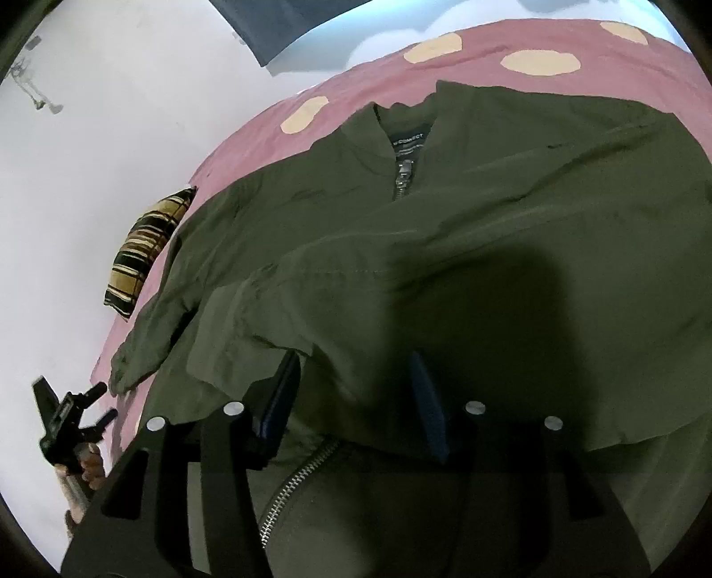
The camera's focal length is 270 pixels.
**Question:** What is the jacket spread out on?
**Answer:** It is spread out on a pink cover with pale cream spots.

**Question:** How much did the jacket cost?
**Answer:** Can't tell from the photo

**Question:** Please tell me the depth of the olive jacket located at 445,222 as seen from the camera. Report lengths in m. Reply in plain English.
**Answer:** It's about 0.140 m away.

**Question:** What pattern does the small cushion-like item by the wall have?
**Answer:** Dark and yellowish stripes

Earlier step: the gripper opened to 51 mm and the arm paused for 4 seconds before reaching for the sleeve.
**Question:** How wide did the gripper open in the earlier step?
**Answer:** 51 mm

